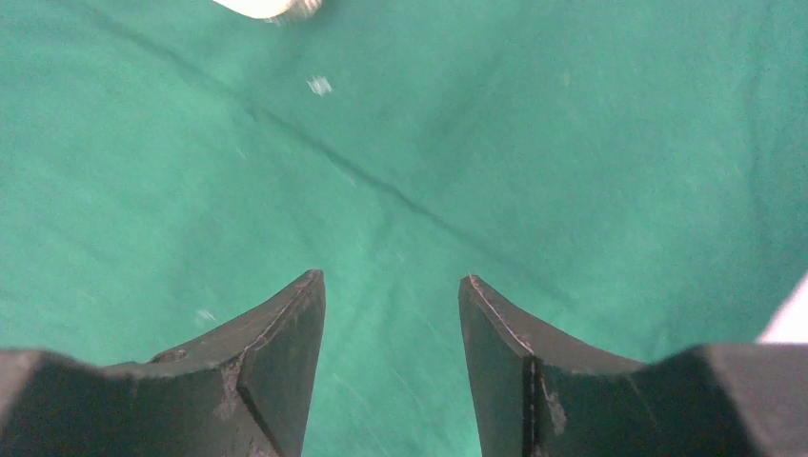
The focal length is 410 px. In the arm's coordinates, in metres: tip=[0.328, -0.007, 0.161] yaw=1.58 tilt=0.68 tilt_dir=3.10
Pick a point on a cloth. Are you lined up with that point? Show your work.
Cloth: pixel (548, 145)
Going straight down, the gripper lands at: (386, 218)
Gap right in the picture ≈ 0.112 m
Gap up in the picture ≈ 0.051 m
Picture right, in the arm's axes = (cos(yaw), sin(yaw)) = (cos(1.58), sin(1.58)) = (-0.009, 1.000)
Picture up, in the arm's axes = (-sin(yaw), cos(yaw)) = (-1.000, -0.009)
Move = gap right × picture right + gap up × picture up = 0.112 × (-0.009, 1.000) + 0.051 × (-1.000, -0.009) = (-0.052, 0.112) m
Target = tip + move = (0.328, -0.007) + (-0.052, 0.112) = (0.276, 0.105) m
Distance to move = √((-0.052)² + 0.112²) = 0.123 m
Lined up (within 0.02 m)? 0.123 ≥ 0.02, so no
